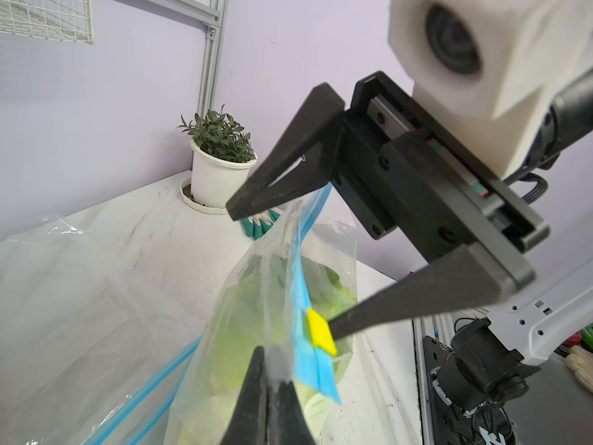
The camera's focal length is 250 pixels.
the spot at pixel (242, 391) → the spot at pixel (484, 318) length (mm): 457
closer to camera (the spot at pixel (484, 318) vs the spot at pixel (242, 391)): spot at pixel (242, 391)
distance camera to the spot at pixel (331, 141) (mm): 152
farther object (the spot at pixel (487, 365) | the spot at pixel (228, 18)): spot at pixel (228, 18)
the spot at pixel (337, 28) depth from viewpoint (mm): 570
